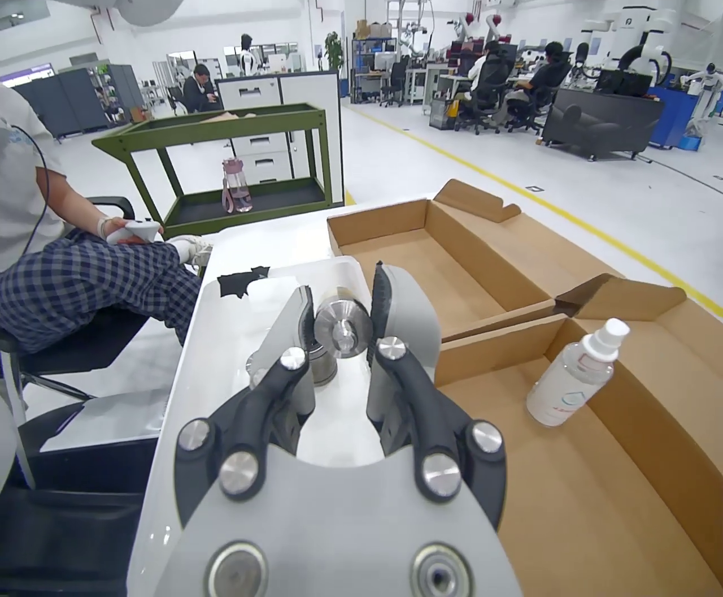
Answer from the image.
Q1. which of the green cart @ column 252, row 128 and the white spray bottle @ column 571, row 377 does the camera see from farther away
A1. I think the green cart.

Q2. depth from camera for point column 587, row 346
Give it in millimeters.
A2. Estimated at 200 mm.

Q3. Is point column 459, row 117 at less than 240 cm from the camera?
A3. No.

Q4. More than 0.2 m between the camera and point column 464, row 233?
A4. Yes.

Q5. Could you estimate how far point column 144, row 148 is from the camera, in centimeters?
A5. That's 81.4 cm.

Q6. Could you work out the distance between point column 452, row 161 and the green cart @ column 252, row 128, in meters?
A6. Around 2.539 m, point to point.

